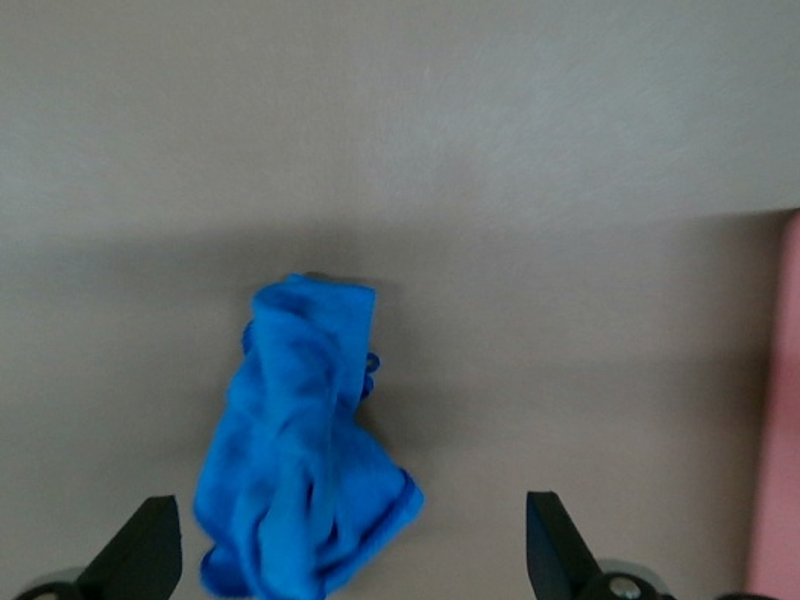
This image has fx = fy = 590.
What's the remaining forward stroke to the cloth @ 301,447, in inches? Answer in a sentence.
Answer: The cloth @ 301,447 lies ahead of the gripper tips, along the gripper axis, by 2.5 in.
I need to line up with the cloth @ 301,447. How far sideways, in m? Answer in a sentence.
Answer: The arm's lateral step to align the jaws with the cloth @ 301,447 is 0.024 m to the left.
